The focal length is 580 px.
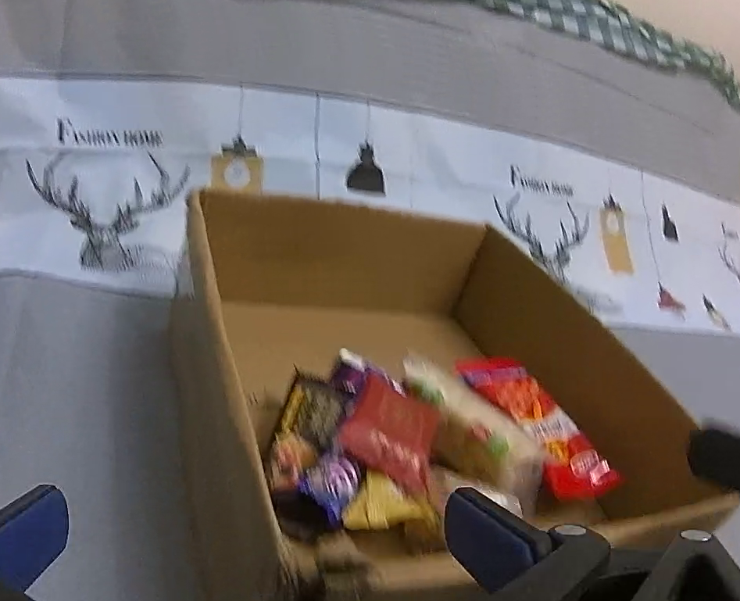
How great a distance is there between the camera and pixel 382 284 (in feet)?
1.795

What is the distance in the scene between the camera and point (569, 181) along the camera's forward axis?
35.29 inches

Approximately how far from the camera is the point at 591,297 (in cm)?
83.3

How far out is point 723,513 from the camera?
27.1cm

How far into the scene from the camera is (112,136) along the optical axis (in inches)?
24.36

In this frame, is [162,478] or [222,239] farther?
[222,239]

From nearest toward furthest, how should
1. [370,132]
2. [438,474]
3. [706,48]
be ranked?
[438,474] < [370,132] < [706,48]

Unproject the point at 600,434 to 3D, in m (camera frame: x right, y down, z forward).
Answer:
(0.176, 0.095, 0.405)

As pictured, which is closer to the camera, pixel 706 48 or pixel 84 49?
pixel 84 49

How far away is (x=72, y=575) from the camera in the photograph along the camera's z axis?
0.848ft

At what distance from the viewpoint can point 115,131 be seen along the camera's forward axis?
0.619m

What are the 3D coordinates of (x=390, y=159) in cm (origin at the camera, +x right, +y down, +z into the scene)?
(3.1, -18.9, 76.9)

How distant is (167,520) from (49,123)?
0.491m

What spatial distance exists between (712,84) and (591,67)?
420mm

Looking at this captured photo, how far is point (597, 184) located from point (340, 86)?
47.3 centimetres

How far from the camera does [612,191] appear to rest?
939 mm

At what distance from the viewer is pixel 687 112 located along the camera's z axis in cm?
102.9

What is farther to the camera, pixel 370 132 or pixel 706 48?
pixel 706 48

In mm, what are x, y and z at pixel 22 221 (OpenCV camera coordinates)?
(-385, -98, 568)

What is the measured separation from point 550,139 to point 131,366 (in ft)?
2.394

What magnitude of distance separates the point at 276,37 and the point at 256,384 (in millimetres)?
469

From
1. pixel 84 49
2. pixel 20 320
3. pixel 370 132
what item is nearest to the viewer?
pixel 20 320

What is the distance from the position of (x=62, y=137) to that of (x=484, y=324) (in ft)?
1.658
